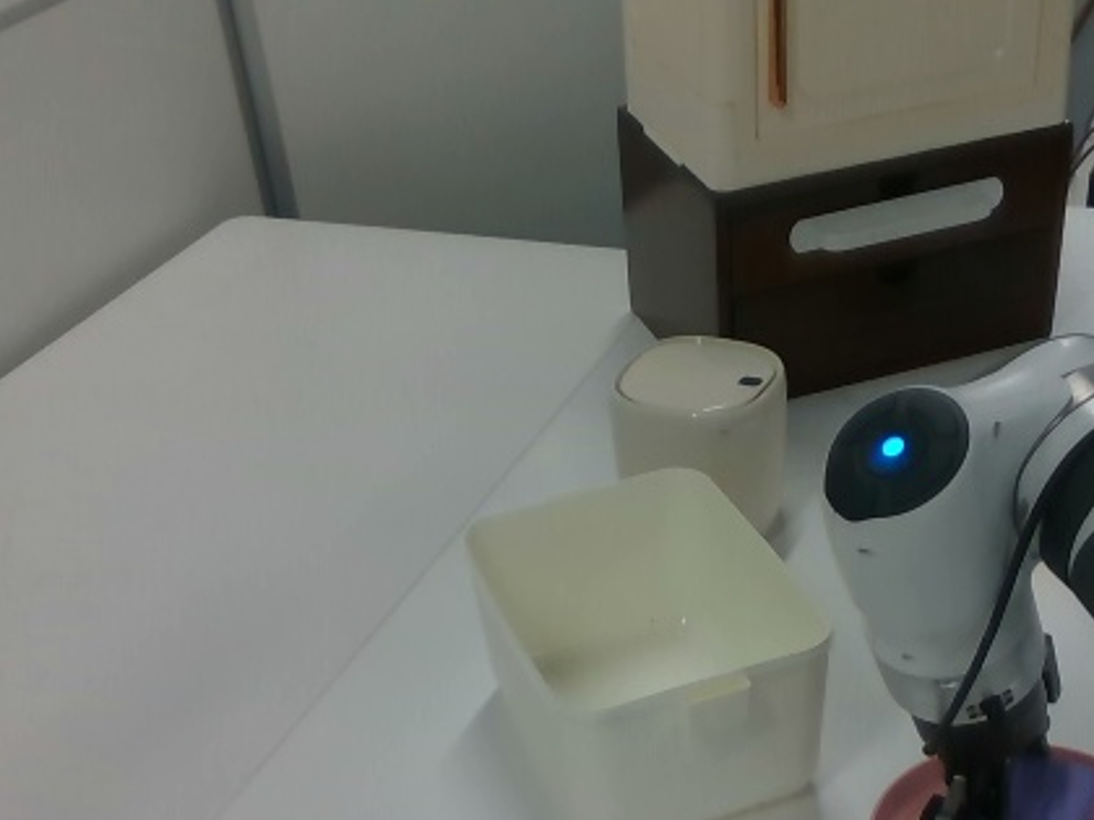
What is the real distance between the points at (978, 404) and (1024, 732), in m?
0.217
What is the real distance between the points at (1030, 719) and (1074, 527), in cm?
16.7
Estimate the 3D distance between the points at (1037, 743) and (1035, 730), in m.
0.114
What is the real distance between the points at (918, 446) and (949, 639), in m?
0.108
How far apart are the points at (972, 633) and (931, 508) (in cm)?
9.5
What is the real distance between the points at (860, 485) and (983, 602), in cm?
8.8
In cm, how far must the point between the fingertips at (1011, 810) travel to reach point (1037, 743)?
4.6
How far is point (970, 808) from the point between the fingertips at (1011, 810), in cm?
7.5
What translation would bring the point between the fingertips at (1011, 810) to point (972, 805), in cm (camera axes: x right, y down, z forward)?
-3.8, -1.1, -6.5
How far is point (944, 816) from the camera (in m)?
0.879
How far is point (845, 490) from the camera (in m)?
0.716
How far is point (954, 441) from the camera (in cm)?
69.7
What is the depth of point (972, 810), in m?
0.916
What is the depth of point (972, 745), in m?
0.849
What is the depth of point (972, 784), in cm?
88.0
